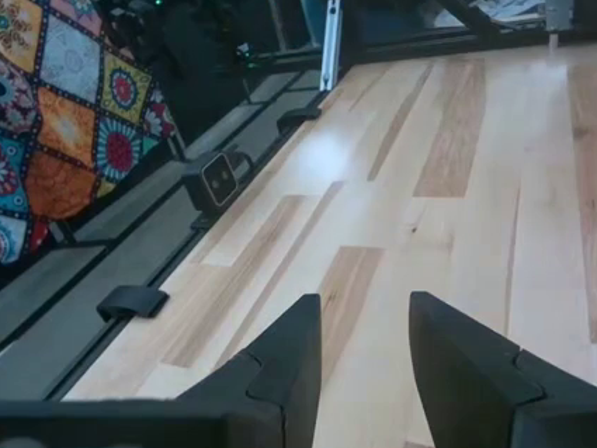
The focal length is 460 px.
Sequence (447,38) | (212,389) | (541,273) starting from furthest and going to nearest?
(447,38) → (541,273) → (212,389)

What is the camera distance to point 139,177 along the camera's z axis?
2.593m

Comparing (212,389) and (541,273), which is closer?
(212,389)

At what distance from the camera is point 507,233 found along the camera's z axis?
0.339 metres

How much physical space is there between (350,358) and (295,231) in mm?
156

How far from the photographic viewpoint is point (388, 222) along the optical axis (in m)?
0.389

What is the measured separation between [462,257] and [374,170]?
164mm

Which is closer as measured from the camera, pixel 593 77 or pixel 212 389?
pixel 212 389

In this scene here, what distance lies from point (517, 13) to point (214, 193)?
59.1 cm

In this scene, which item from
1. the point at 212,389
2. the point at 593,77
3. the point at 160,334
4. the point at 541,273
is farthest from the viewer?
the point at 593,77

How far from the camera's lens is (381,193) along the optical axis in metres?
0.430

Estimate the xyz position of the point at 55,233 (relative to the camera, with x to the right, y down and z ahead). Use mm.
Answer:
(-1123, 46, 2170)

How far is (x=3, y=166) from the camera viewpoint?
1951mm

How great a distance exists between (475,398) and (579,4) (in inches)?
28.73

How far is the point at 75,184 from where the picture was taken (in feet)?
7.381

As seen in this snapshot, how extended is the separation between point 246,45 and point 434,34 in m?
0.360

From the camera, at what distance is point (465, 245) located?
0.341m

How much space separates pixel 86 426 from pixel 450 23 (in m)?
0.856

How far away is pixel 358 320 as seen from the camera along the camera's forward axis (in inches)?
12.14

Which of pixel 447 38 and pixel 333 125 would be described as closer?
pixel 333 125

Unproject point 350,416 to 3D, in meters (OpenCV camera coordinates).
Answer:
(0.029, 0.108, 0.252)

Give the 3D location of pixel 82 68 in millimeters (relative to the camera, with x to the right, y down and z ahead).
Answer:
(-1032, -746, 2242)

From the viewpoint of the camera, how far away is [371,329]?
299 millimetres
